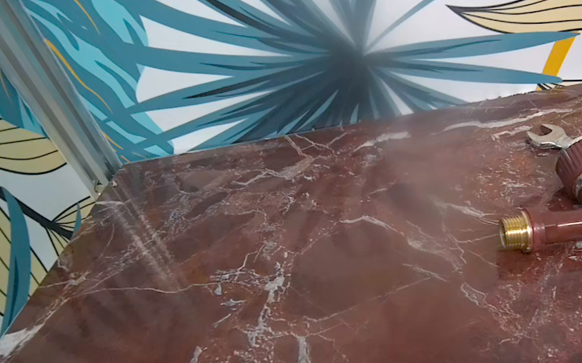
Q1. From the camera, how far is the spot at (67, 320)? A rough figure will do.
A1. Approx. 308mm.

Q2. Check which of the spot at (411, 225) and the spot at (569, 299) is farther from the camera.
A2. The spot at (411, 225).

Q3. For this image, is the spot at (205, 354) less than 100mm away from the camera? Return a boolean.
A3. False

